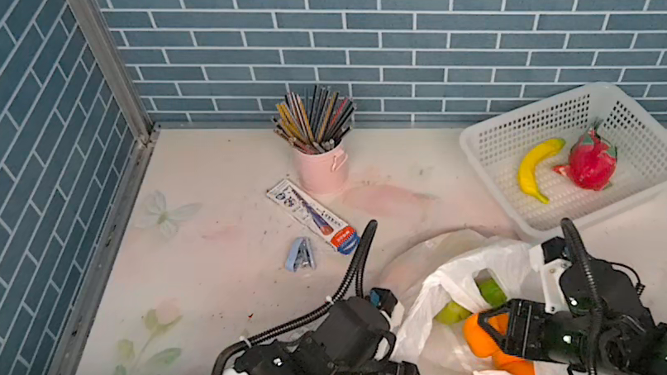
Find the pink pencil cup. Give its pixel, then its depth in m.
(323, 174), 1.091 m
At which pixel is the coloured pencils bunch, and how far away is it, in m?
(317, 119), 1.074 m
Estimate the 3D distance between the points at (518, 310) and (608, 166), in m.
0.46
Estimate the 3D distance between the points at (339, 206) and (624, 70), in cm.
60.6
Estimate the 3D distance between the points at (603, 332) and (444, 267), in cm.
25.5
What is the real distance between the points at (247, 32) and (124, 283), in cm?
48.4
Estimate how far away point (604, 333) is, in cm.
59.8
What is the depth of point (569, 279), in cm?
62.9
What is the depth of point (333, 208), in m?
1.10
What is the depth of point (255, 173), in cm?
116.4
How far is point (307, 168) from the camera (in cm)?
106.9
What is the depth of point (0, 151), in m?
0.84
